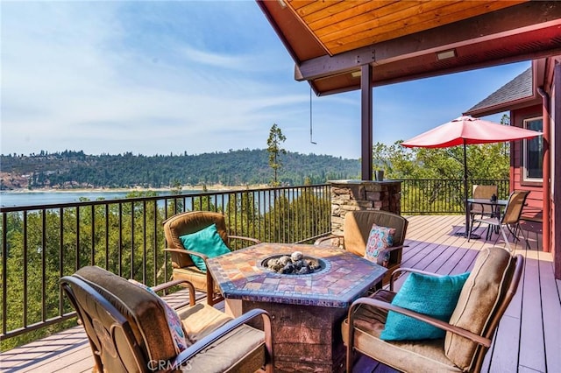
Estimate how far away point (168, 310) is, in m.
1.40
